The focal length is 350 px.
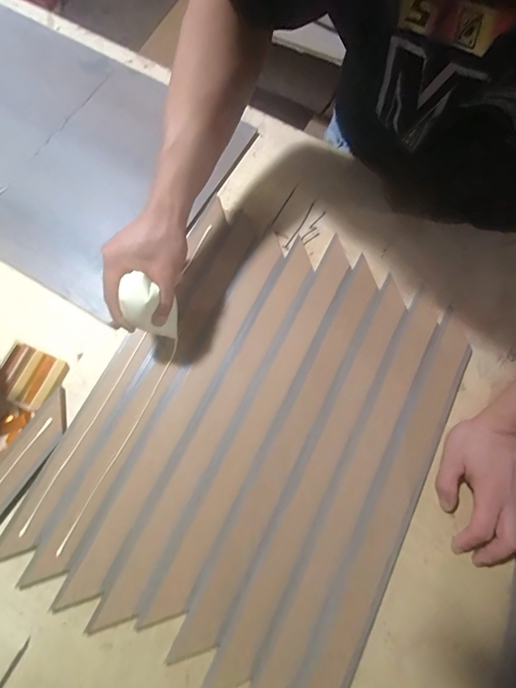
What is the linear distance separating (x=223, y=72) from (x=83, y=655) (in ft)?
2.042

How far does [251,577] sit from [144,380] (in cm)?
25.7

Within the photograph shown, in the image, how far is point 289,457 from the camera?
1.360 ft

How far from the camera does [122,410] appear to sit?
0.425m

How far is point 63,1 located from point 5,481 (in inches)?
99.27

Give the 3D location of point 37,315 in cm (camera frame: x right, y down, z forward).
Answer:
(-29.5, -3.8, 46.3)

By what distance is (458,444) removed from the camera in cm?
41.0

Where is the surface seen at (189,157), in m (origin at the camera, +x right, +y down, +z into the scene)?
(-0.070, -0.190, 0.352)

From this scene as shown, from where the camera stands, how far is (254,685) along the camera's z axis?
0.364 meters

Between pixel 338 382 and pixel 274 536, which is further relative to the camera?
pixel 338 382

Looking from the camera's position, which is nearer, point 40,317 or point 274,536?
point 274,536

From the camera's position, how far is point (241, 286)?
1.525 ft

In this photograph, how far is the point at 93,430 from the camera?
420mm

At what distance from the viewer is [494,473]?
0.385 metres

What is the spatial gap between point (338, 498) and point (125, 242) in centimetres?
37.2

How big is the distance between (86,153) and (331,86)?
128.2 cm

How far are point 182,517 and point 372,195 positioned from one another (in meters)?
0.518

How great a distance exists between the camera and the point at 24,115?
0.544m

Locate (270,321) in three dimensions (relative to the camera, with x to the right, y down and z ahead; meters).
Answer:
(0.017, -0.029, 0.454)

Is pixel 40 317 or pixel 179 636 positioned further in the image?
pixel 40 317

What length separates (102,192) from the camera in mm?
511
